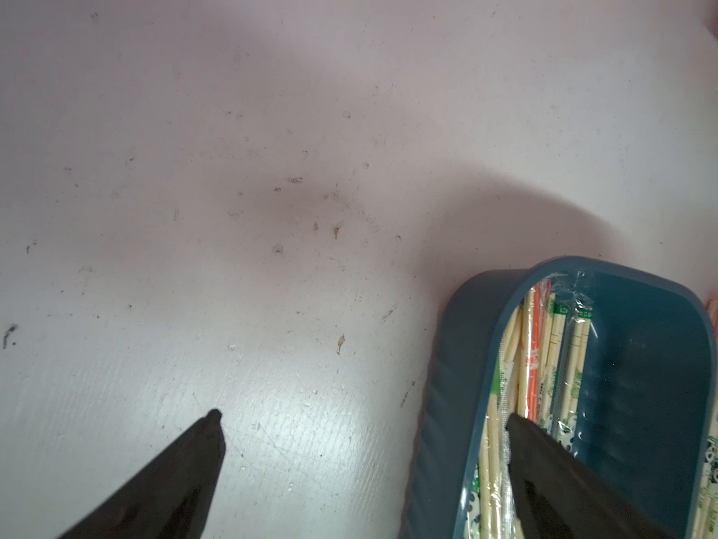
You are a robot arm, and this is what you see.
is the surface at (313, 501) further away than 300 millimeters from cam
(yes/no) No
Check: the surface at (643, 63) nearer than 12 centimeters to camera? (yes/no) No
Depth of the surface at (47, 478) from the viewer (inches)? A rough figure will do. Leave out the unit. 6
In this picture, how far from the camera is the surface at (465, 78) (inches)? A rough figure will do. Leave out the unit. 8
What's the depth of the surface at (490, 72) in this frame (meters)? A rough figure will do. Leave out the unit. 0.20
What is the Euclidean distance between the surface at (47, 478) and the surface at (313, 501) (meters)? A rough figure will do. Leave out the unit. 0.13
